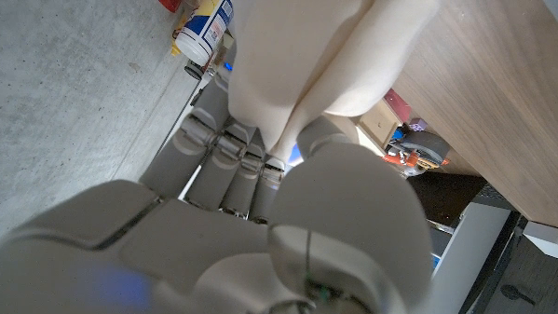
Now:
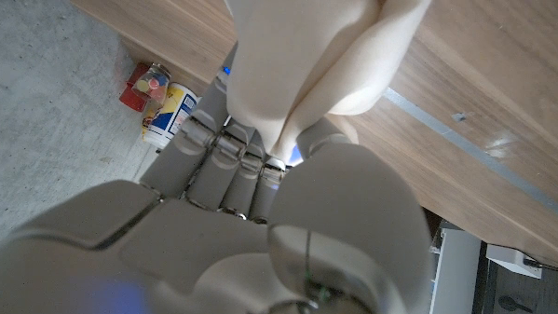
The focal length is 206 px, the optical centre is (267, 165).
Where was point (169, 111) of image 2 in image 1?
[204, 14]
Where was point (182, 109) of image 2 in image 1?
[218, 14]
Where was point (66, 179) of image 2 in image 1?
[97, 73]
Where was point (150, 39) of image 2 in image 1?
out of view
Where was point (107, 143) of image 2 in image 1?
[137, 46]
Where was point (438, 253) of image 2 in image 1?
[451, 233]
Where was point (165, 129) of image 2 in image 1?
[199, 35]
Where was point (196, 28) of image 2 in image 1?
out of view
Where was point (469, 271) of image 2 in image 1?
[478, 256]
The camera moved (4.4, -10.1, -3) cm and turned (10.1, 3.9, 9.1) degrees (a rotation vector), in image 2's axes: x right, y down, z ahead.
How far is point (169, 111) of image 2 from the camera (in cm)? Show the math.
Match in image 1: (204, 14)
Lens distortion: small, but non-square pixels can throw off triangulation
Depth ≈ 70.5 cm
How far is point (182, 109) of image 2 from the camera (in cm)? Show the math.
Match in image 1: (218, 14)
Lens distortion: small, but non-square pixels can throw off triangulation
Depth ≈ 72.6 cm
